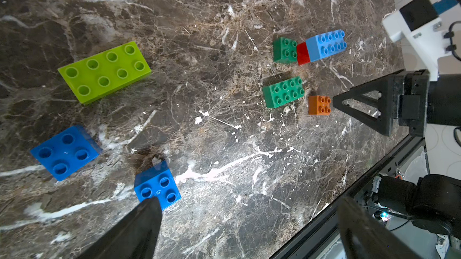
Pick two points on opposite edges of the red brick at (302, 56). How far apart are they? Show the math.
Real size ≈ 3.2 cm
Opposite edges: (299, 44), (304, 64)
Apparent size = √((304 − 299)² + (64 − 44)²) = 21 px
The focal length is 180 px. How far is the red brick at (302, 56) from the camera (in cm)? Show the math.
Depth = focal length × real size ÷ apparent size = 180 × 3.2 ÷ 21 = 27.4 cm
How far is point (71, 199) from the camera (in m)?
0.168
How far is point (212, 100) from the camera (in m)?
0.238
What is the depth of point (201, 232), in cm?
22.6
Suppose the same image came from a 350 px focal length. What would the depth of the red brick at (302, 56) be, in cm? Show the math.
Depth = focal length × real size ÷ apparent size = 350 × 3.2 ÷ 21 = 53.3 cm
